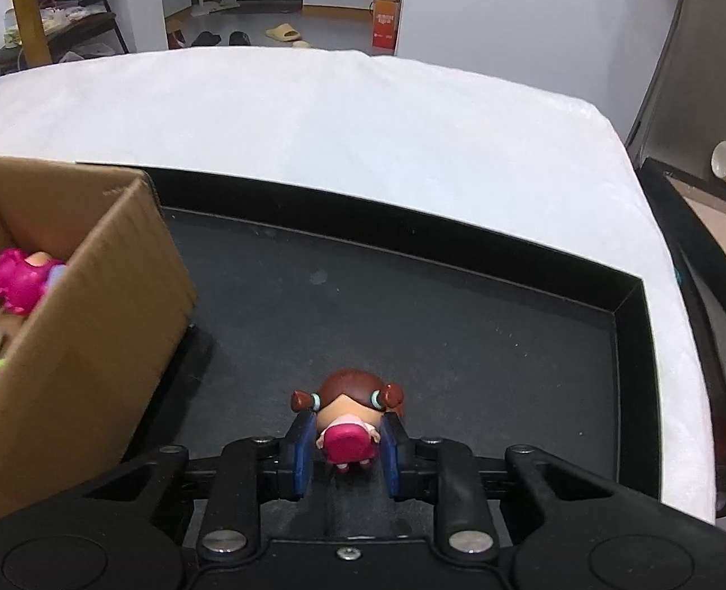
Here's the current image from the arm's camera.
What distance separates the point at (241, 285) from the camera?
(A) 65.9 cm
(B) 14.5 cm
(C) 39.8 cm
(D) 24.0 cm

D

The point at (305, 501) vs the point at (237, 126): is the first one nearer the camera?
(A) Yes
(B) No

A

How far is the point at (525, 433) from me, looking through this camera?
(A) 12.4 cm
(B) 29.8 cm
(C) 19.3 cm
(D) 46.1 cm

C

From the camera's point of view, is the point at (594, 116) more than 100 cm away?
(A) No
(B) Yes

A

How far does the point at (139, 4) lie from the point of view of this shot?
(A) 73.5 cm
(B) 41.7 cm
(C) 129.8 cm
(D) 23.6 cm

C

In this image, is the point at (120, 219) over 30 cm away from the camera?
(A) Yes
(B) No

B

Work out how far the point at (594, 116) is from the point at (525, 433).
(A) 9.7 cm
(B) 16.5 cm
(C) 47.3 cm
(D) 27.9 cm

C

